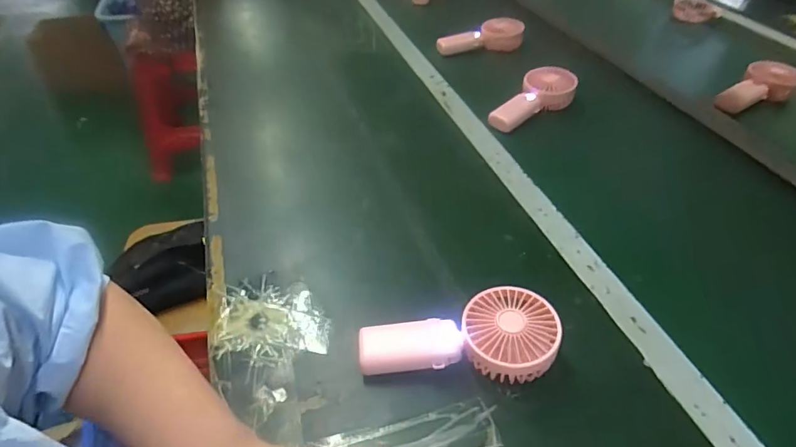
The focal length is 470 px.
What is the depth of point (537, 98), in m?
0.765
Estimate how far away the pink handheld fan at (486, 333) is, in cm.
45.0
